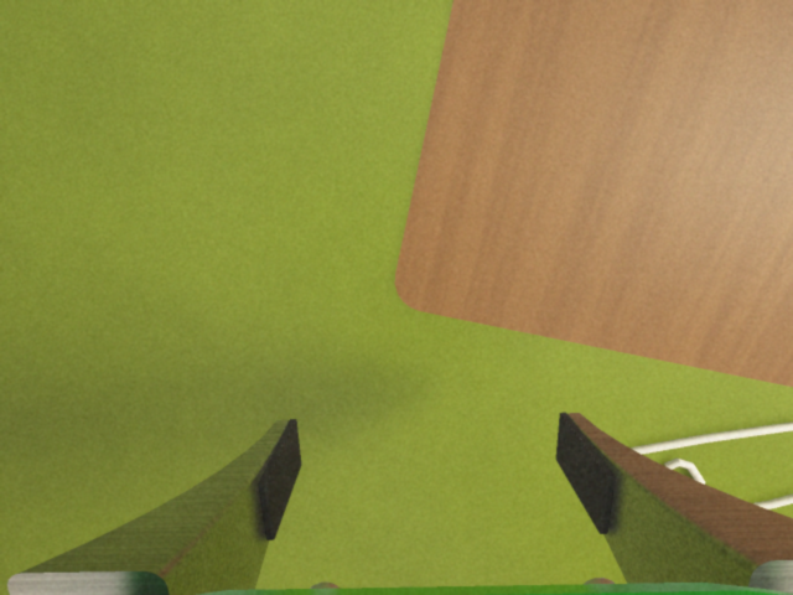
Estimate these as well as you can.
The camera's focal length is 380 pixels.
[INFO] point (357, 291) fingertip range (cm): 5.7
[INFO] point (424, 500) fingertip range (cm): 7.6
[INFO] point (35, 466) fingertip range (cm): 18.5
